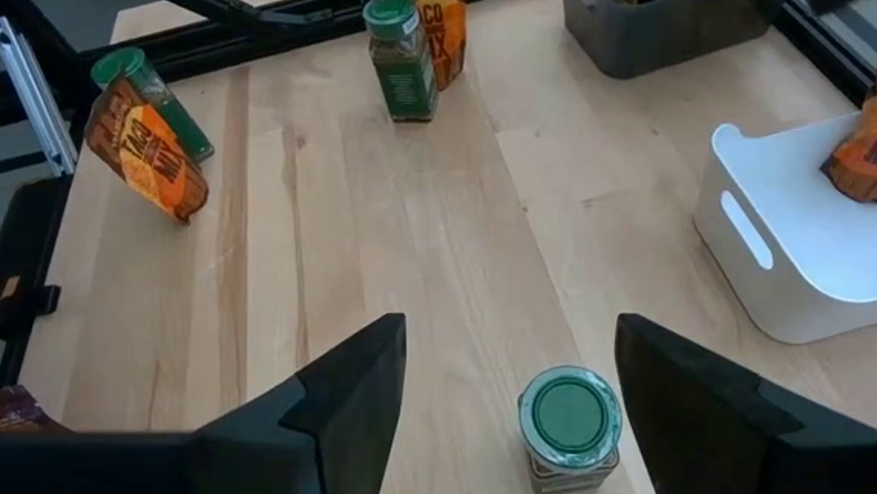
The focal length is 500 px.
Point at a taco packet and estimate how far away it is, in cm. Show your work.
Location: (132, 141)
Opposite edges: (96, 102), (200, 206)
Size in pixels = √((200 - 96)² + (206 - 102)²) = 147 px
Real size ≈ 11.5 cm
Depth = focal length · real size / size in pixels = 500 · 11.5 / 147 = 39.1 cm
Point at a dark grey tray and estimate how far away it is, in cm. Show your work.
Location: (643, 37)
Opposite edges: (566, 23), (770, 23)
Size in pixels = 770 - 566 = 204 px
Real size ≈ 19.0 cm
Depth = focal length · real size / size in pixels = 500 · 19.0 / 204 = 46.6 cm
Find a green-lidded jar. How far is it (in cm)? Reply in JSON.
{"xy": [126, 62], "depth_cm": 40.6}
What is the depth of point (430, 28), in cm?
44.5
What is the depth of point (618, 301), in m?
0.36
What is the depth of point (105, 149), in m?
0.37
